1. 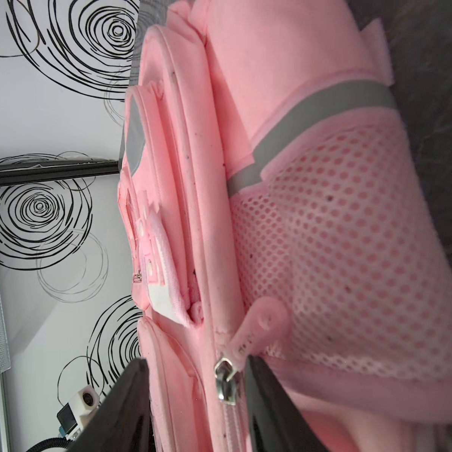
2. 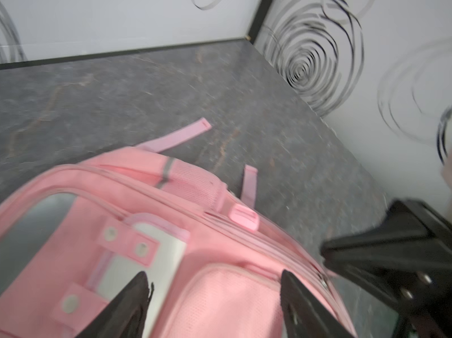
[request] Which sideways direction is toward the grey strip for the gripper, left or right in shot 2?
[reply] left
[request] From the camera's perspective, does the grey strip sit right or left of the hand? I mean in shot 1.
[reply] left
